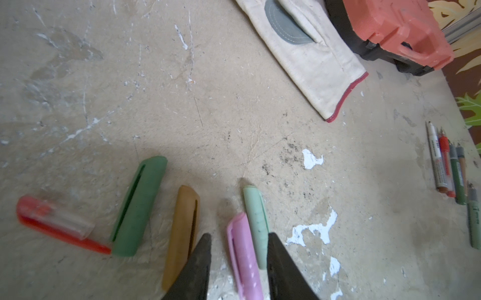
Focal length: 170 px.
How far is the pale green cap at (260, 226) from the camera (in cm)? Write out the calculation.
True size ≈ 1.5 cm
Edge pixels: (250, 229), (268, 225)
Size in the image = √((268 - 250)² + (229 - 225)²) = 18 px
Depth = focal length · true size / size in the image = 170 · 1.5 / 18 = 14.2 cm
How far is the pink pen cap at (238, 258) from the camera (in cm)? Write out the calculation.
True size ≈ 1.9 cm
Edge pixels: (230, 260), (255, 255)
Size in the image = √((255 - 230)² + (260 - 255)²) = 25 px
Depth = focal length · true size / size in the image = 170 · 1.9 / 25 = 12.9 cm
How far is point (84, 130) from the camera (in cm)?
11.1
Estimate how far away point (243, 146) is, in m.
0.155
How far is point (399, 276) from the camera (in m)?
0.191
